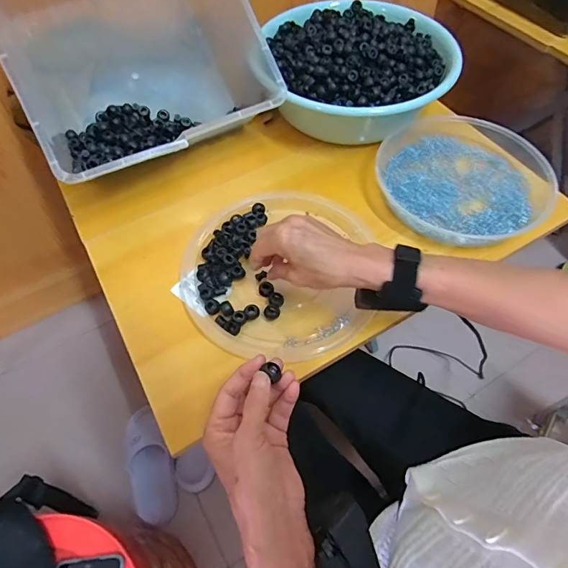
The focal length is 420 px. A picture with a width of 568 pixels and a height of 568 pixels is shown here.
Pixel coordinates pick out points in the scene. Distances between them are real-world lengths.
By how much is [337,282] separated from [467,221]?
25.3 centimetres

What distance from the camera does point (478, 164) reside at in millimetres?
599

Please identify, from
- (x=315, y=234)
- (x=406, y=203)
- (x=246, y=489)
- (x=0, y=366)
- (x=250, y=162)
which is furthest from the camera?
(x=0, y=366)

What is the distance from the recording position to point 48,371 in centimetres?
102.1

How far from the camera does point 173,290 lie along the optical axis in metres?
0.504

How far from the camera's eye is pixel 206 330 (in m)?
0.472

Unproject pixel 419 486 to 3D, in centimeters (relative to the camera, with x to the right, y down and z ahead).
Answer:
(12.0, 17.8, 37.8)

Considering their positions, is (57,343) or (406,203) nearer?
(406,203)

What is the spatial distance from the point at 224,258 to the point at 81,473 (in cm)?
62.0

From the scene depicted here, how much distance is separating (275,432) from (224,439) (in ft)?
0.160

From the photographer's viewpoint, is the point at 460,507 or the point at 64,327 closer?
the point at 460,507

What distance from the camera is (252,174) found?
2.058ft

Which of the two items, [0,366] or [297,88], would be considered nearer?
[297,88]

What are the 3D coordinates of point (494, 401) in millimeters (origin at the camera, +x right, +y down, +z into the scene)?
(450, 250, 904)

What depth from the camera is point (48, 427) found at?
0.987m

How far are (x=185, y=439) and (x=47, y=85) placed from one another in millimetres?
501

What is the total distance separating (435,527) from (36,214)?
0.844 metres

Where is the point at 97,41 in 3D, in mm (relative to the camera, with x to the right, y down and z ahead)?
(-276, -359, 610)

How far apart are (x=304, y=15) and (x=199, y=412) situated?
0.621 meters

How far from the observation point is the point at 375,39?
1.920 feet

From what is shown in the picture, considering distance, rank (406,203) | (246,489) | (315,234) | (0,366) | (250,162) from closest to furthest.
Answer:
(246,489)
(315,234)
(406,203)
(250,162)
(0,366)

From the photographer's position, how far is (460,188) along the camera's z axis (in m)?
0.570

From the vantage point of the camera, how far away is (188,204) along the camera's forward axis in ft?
1.932
